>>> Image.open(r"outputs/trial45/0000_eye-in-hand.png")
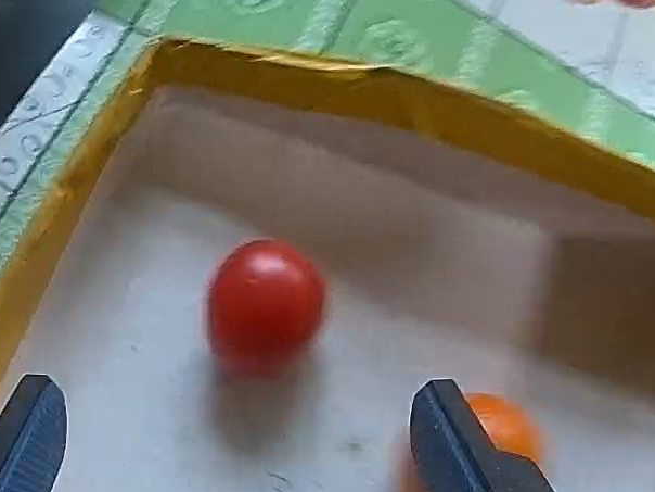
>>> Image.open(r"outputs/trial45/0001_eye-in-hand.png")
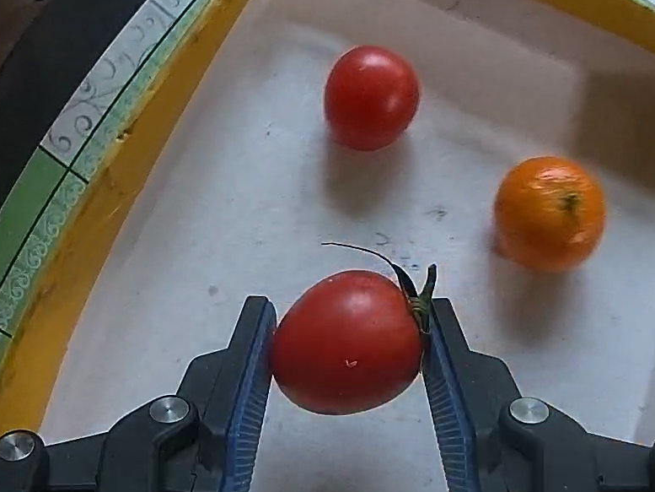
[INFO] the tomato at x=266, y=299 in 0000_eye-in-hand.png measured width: 1.1 in
